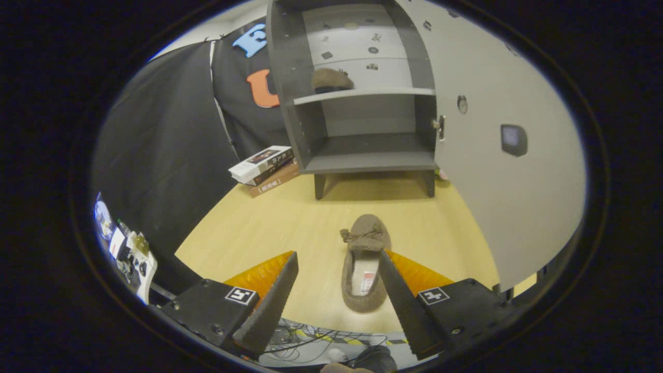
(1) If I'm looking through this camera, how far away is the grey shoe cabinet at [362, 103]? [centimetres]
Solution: 52.3 cm or so.
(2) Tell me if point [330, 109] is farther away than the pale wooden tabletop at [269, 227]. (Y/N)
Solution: Y
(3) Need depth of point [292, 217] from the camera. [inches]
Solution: 18.2 in.
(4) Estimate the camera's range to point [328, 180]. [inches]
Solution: Its depth is about 25.0 in.
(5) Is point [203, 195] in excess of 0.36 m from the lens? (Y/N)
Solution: Y
